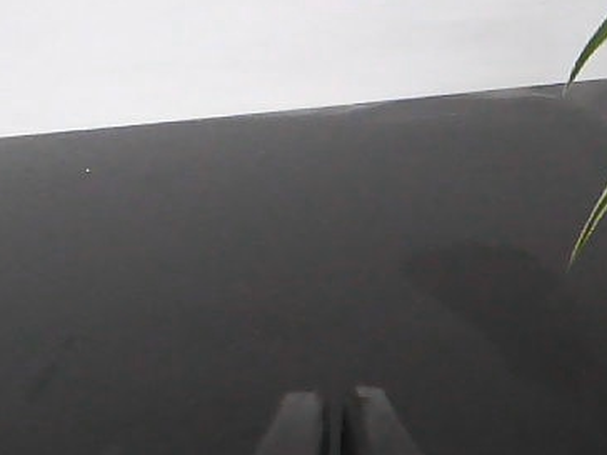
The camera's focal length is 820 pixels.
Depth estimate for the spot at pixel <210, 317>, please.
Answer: 485 millimeters.
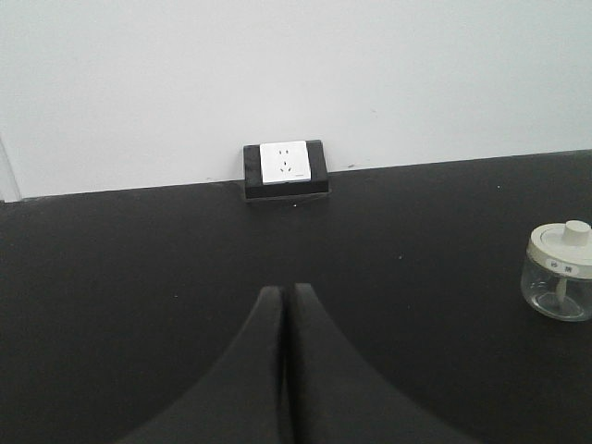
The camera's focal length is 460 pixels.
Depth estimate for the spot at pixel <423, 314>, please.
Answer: 503 millimeters.
